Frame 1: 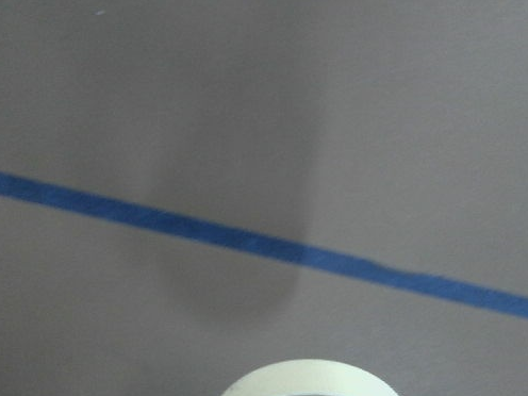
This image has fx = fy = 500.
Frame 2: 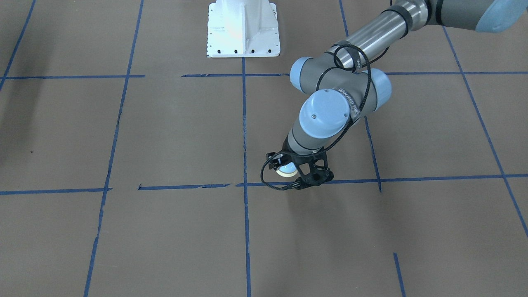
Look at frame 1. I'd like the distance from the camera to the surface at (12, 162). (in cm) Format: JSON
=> {"estimate_cm": 22.3}
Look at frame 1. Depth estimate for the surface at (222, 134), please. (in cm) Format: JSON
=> {"estimate_cm": 22.3}
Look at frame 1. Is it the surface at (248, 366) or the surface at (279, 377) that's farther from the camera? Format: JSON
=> {"estimate": "surface at (248, 366)"}
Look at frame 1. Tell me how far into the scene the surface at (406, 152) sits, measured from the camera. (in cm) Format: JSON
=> {"estimate_cm": 22.2}
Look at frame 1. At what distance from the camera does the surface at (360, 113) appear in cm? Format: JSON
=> {"estimate_cm": 21.9}
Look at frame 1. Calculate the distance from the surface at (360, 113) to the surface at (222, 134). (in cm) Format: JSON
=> {"estimate_cm": 6.2}
